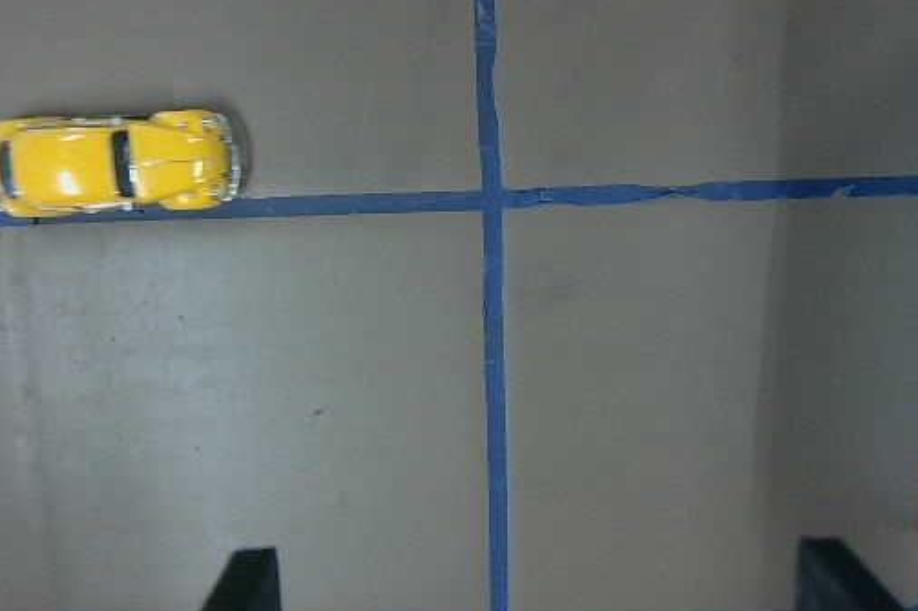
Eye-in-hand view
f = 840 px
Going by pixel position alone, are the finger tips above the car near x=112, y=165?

no

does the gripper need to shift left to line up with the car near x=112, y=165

yes

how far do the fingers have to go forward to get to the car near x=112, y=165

~247 millimetres

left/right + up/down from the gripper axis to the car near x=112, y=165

left by 182 millimetres, up by 79 millimetres

